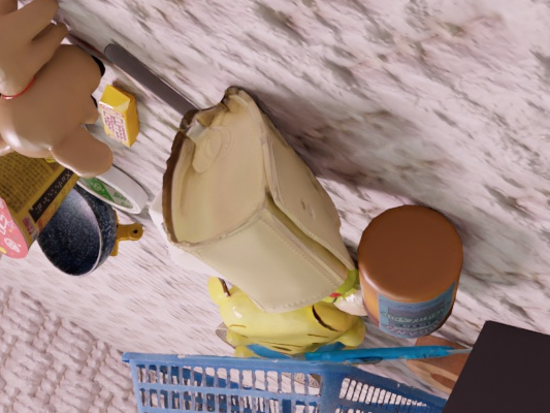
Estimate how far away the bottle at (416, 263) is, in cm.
67.8
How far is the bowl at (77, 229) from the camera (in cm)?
108.0
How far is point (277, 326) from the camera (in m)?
0.91
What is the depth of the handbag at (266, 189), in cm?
61.9
